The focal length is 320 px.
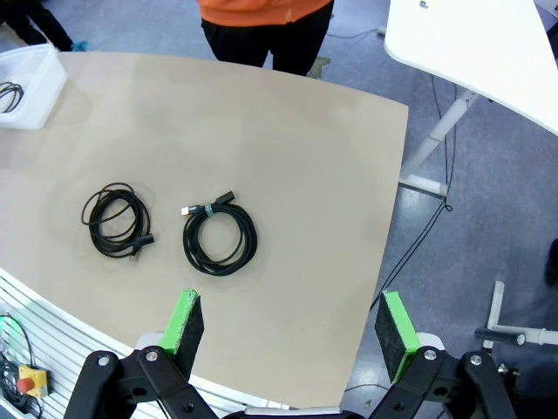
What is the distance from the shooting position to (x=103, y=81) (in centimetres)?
63.1

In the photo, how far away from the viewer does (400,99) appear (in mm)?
1589

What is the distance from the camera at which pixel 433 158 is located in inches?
59.24

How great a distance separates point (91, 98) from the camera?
0.621m

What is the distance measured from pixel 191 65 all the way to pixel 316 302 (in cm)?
55.3

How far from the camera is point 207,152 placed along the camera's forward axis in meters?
0.572

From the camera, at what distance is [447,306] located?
52.65 inches

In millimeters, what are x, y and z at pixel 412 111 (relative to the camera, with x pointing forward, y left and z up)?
(1571, -724, 582)

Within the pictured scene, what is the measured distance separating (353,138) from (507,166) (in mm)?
1493

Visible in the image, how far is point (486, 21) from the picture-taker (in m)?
0.679

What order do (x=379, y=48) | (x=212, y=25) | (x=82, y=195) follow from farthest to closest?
(x=379, y=48)
(x=212, y=25)
(x=82, y=195)

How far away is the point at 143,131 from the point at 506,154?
1854 mm

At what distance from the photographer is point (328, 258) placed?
520 mm

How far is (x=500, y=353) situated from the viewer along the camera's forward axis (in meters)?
1.254

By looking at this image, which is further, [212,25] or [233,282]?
[212,25]

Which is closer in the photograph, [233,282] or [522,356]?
[233,282]

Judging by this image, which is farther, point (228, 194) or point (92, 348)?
point (92, 348)

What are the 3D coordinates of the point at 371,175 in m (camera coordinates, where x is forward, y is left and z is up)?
(0.553, -0.164, 0.076)

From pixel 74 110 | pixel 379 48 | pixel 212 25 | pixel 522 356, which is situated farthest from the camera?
pixel 379 48

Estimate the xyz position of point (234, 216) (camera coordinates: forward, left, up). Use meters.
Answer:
(0.526, 0.076, 0.001)

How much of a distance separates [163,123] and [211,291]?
1.134ft

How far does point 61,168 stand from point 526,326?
207.2 centimetres

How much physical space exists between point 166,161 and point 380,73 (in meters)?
1.505
